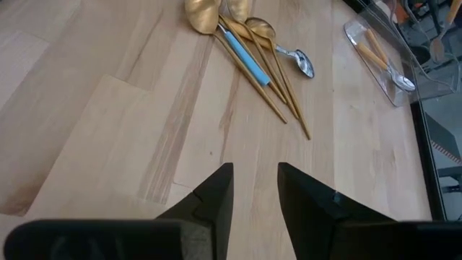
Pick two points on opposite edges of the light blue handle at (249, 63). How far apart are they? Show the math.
True span ~ 8.7 cm
Edge pixels: (224, 34), (267, 84)
Span in pixels = sqrt((267 - 224)**2 + (84 - 34)**2) = 66 px
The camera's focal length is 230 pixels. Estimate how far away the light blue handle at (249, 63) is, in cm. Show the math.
Distance from the camera = focal length * true span / span in pixels = 230 * 8.7 / 66 = 30.3 cm
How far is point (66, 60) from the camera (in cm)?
20.3
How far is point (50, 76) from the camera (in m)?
0.193
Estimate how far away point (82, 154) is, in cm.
18.8
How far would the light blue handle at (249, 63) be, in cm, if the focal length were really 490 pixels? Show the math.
Distance from the camera = focal length * true span / span in pixels = 490 * 8.7 / 66 = 64.6 cm
